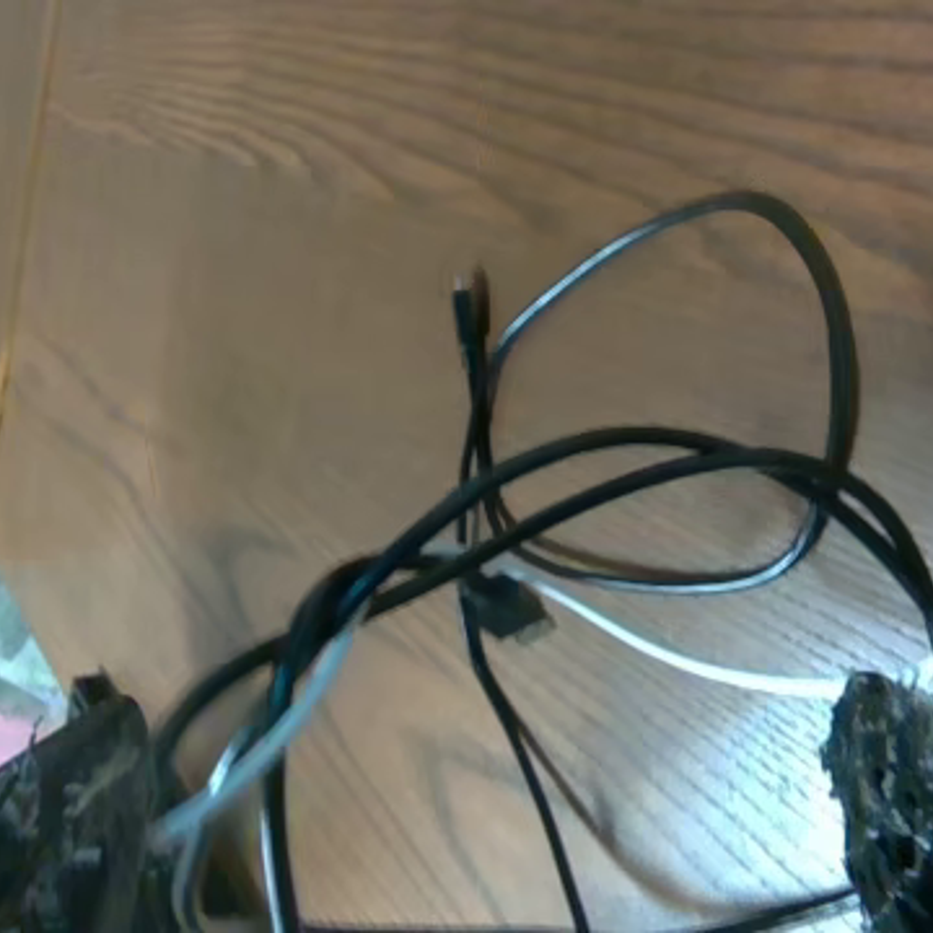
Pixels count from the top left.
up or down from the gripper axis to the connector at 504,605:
down
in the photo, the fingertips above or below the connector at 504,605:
below
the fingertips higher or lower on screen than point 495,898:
higher
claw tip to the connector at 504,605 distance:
22 cm
